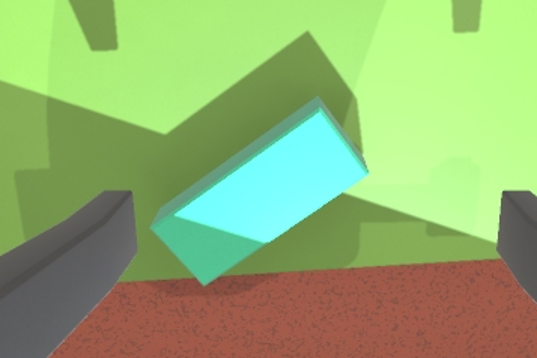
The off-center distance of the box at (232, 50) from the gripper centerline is 1 in to the left.
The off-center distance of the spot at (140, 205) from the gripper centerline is 2 in to the left.
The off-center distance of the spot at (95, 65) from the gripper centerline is 3 in to the left.
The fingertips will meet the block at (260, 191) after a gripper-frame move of 1 in to the left, 0 in up and 1 in forward.
